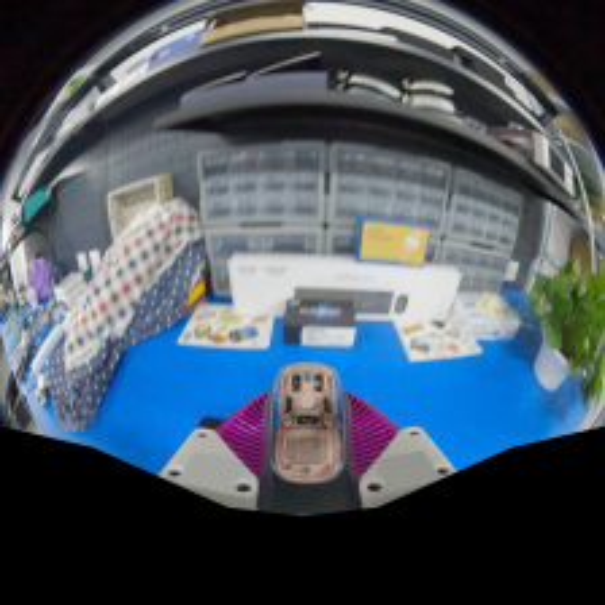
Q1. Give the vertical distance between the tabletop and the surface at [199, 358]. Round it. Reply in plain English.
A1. Relative to the tabletop, the height of the surface at [199, 358] is 0 cm.

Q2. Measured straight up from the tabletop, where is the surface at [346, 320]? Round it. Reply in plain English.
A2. Relative to the tabletop, the height of the surface at [346, 320] is 5 cm.

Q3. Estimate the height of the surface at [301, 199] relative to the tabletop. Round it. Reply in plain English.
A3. Measured up from the tabletop, the surface at [301, 199] is at 26 cm.

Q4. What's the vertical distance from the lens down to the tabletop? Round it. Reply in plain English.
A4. The lens's height over the tabletop is 33 cm.

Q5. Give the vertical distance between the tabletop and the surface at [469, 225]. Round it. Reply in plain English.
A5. Relative to the tabletop, the height of the surface at [469, 225] is 25 cm.

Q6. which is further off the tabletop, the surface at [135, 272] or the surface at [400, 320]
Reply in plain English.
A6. The one that's higher is the surface at [135, 272].

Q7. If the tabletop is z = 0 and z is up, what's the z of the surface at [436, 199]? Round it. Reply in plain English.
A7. Relative to the tabletop, the height of the surface at [436, 199] is 29 cm.

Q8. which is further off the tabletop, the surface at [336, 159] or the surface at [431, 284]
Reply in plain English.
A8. Of the surface at [336, 159] and the surface at [431, 284], the surface at [336, 159] is higher.

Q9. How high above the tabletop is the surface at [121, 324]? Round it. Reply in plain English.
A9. The surface at [121, 324] is 7 cm above the tabletop.

